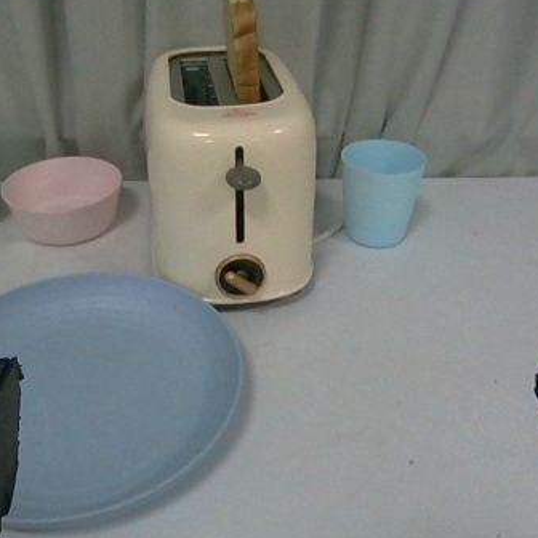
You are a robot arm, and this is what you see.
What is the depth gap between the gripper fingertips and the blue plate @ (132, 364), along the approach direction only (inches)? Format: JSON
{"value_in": 10.9}
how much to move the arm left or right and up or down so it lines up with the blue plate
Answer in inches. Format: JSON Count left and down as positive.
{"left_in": 2.4, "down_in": 10.2}
